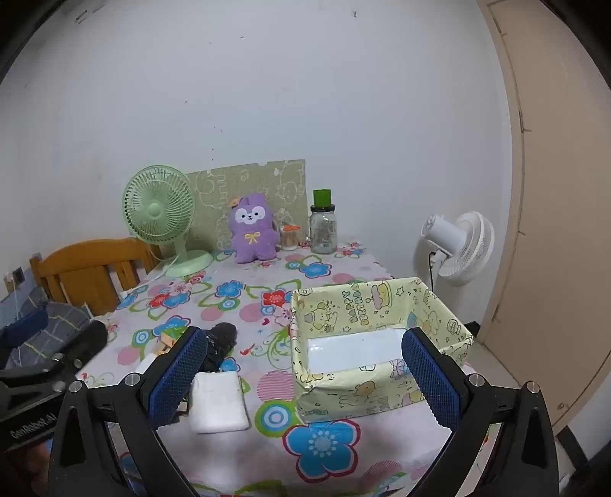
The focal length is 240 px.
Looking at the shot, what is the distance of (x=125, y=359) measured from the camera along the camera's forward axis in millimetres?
311

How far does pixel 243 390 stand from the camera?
11.01 inches

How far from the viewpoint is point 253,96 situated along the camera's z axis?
618 mm

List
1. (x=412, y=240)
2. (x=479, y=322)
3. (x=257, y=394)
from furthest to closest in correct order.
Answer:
(x=479, y=322) → (x=412, y=240) → (x=257, y=394)

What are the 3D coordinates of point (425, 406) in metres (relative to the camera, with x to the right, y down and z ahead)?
(0.152, 0.180, 0.224)

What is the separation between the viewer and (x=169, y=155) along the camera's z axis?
649mm

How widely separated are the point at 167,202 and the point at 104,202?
46.5 centimetres

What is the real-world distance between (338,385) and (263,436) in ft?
0.406

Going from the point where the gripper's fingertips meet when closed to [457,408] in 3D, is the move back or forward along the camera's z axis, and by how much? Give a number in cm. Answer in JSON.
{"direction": "back", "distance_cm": 7.6}

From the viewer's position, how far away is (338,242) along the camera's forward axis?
0.786m

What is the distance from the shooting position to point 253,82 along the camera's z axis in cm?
59.5

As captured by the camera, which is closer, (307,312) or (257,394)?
(257,394)

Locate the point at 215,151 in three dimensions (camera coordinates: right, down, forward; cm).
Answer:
(-28.8, -36.3, 67.4)

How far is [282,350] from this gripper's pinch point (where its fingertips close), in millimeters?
247

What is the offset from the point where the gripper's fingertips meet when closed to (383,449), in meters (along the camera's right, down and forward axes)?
(0.086, 0.166, 0.055)

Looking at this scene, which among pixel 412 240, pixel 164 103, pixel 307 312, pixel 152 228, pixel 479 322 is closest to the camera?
pixel 307 312

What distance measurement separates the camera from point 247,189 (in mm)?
740

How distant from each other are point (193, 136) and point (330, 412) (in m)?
0.818

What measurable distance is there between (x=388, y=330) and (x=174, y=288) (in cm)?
52.2

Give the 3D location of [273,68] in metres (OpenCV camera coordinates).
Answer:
(-0.099, -0.644, 0.582)

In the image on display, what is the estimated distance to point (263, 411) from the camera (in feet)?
0.813

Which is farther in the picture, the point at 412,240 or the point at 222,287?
the point at 412,240

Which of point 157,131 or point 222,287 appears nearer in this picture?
point 222,287

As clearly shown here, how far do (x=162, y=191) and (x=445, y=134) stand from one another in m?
1.014

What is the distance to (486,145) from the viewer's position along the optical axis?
74.3 cm

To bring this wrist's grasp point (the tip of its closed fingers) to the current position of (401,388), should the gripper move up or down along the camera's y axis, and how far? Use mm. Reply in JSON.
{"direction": "down", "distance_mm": 93}

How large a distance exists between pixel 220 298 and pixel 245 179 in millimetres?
417
